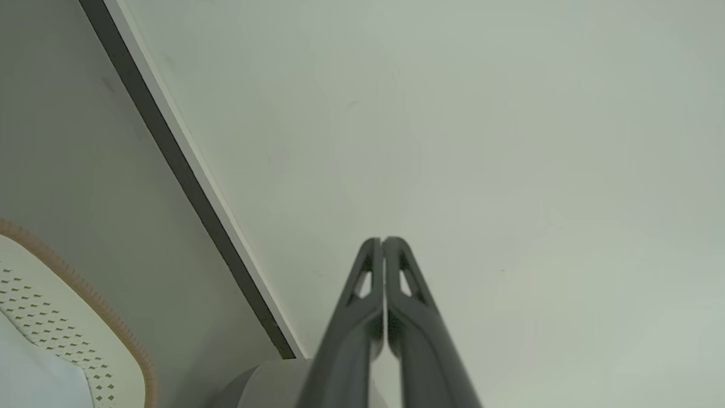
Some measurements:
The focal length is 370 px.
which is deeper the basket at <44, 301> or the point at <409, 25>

The point at <409, 25>

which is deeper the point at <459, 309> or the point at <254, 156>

The point at <459, 309>

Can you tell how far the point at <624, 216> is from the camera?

Approximately 26.0 inches

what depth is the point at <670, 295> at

Approximately 29.1 inches

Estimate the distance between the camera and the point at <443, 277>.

Approximately 30.9 inches

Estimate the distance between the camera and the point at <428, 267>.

Approximately 30.5 inches

